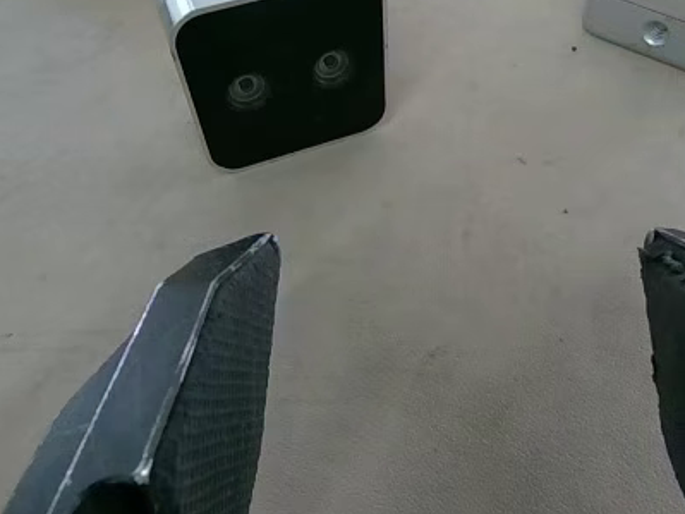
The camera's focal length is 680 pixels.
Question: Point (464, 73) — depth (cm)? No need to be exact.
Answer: 16 cm

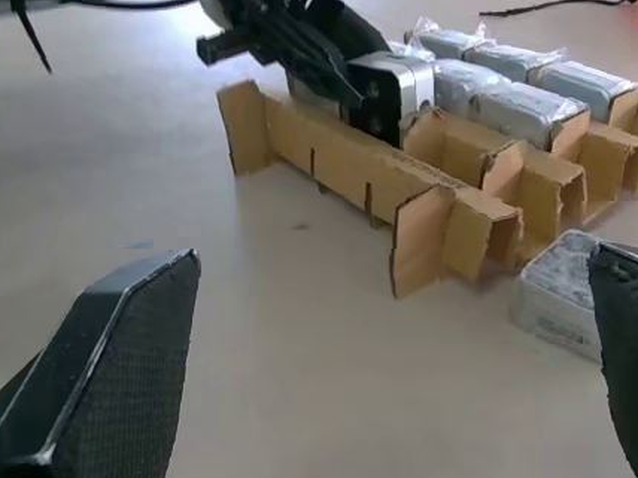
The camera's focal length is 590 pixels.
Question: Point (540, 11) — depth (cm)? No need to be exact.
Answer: 55 cm

